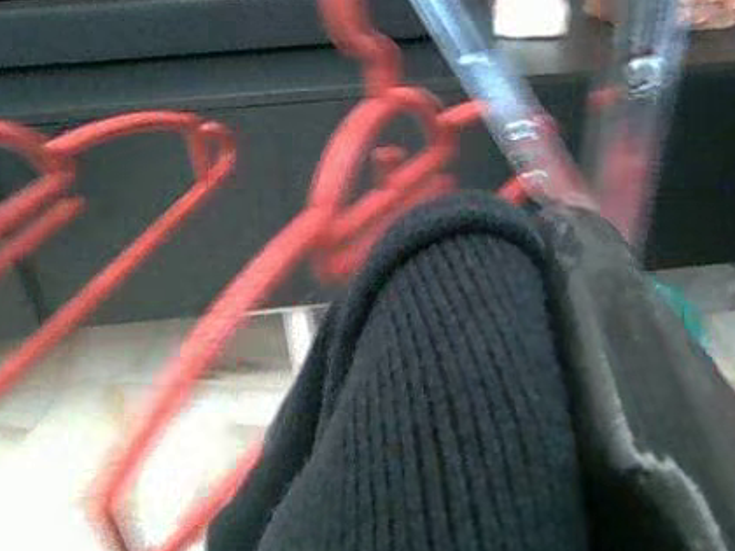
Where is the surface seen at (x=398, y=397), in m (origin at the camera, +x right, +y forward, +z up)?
(0.003, 0.062, -0.011)

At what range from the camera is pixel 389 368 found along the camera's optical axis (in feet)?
0.21

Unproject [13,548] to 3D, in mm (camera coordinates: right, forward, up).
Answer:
(-482, 1000, -372)

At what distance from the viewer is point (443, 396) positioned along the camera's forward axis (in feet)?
0.20

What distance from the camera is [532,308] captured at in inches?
2.70

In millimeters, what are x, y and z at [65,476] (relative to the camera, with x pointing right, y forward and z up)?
(-448, 1087, -299)

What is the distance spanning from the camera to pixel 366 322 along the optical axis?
73 millimetres

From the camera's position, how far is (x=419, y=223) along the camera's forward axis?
0.241 feet

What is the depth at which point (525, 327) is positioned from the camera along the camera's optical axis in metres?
0.07

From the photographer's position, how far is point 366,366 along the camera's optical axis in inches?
2.64

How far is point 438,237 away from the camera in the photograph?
73 millimetres

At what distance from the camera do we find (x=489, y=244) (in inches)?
2.90
